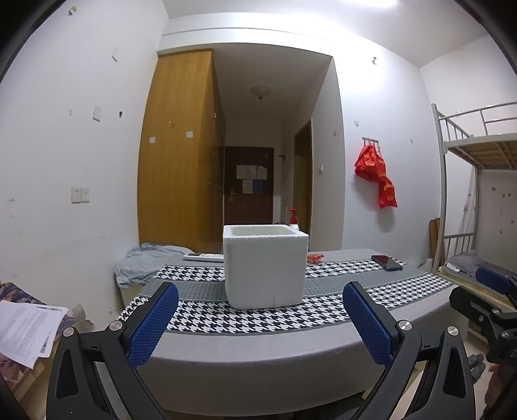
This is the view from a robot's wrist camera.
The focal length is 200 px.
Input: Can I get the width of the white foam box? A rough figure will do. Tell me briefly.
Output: Maybe 7 inches.
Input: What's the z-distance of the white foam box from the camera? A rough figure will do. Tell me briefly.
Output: Somewhere near 15 inches.
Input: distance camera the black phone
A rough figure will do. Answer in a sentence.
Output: The black phone sits about 25 inches away.
